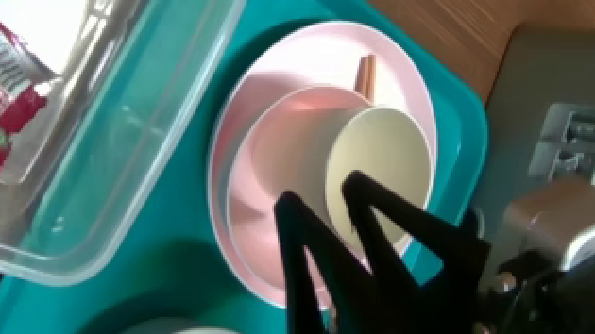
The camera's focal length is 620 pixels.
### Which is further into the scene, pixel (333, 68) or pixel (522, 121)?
Pixel (522, 121)

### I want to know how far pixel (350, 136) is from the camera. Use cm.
30.6 centimeters

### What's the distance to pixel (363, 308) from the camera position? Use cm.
22.9 centimeters

